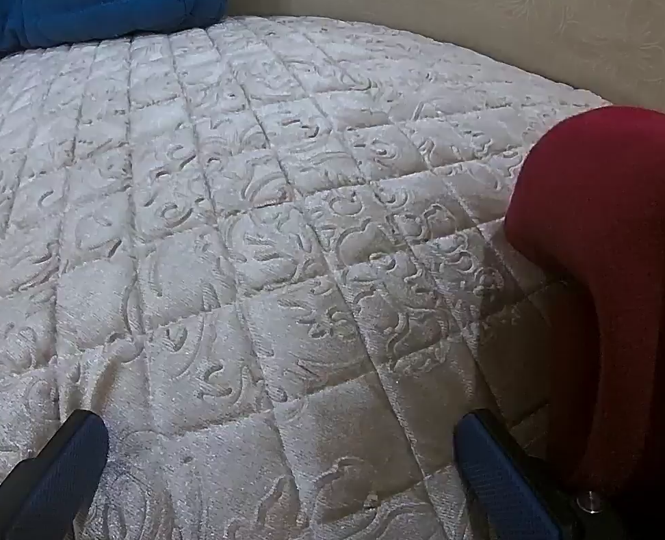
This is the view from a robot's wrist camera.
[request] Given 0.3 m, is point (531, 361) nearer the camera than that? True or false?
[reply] True
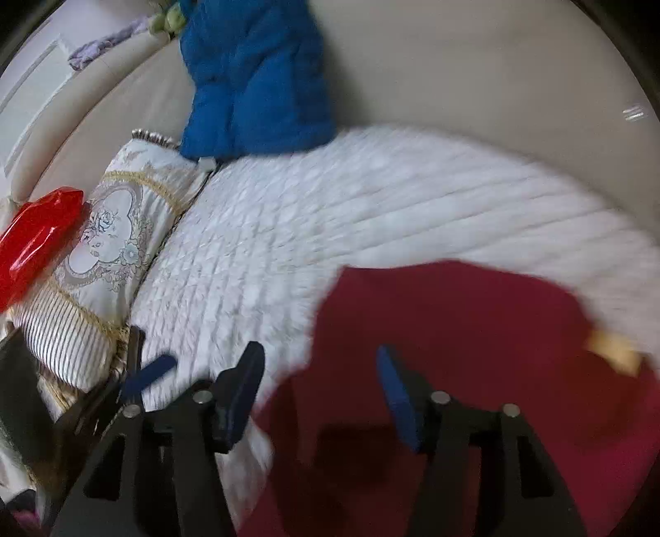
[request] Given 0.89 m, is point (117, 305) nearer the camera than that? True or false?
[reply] True
